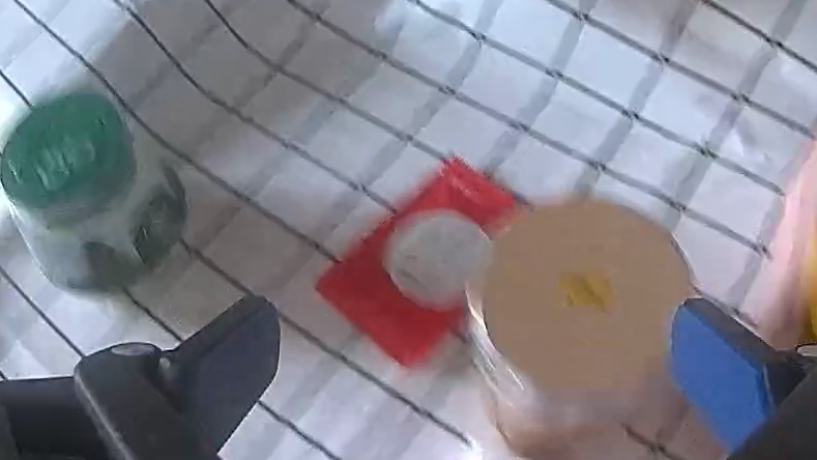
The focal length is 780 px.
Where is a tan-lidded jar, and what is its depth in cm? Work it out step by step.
Position in the image: (580, 290)
Edges: (522, 212), (629, 416)
Size in pixels = √((629 − 522)² + (416 − 212)²) = 230 px
Real size ≈ 7.6 cm
Distance from the camera = focal length × real size / size in pixels = 780 × 7.6 / 230 = 25.8 cm
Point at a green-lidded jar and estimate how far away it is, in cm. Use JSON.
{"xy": [97, 216], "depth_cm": 29.8}
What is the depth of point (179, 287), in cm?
34.6
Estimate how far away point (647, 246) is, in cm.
25.1
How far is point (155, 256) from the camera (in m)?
0.326
